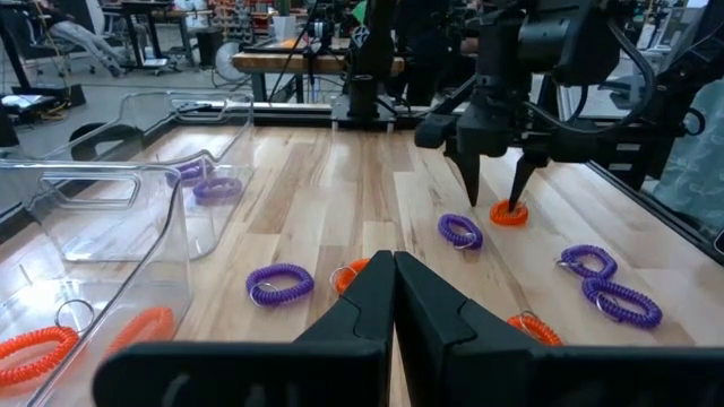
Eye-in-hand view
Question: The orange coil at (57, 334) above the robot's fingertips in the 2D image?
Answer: No

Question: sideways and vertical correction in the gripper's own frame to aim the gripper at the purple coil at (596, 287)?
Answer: 19.2 centimetres to the right, 11.9 centimetres down

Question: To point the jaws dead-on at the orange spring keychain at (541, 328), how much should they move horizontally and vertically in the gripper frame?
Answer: 12.0 centimetres to the right, 12.0 centimetres down

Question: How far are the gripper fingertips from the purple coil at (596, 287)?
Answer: 28.9 centimetres

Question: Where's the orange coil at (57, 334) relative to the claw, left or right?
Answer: Left

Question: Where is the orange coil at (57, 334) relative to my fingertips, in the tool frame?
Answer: 22.2 centimetres to the left, 11.1 centimetres down, 10.6 centimetres forward

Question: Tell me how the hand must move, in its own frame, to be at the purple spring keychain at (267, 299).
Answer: 8.9 centimetres to the left, 11.4 centimetres down, 15.4 centimetres forward

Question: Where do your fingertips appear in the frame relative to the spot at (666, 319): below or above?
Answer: Above

